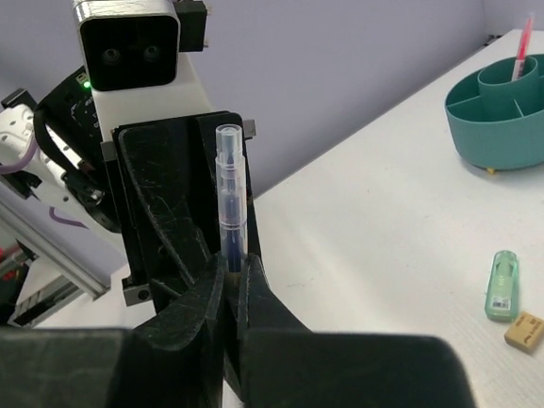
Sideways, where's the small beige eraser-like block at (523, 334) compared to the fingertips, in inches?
right by 10.3
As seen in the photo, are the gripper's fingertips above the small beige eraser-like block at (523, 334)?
yes
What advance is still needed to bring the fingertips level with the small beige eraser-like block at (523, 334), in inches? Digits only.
2.2
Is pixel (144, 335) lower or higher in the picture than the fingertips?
lower
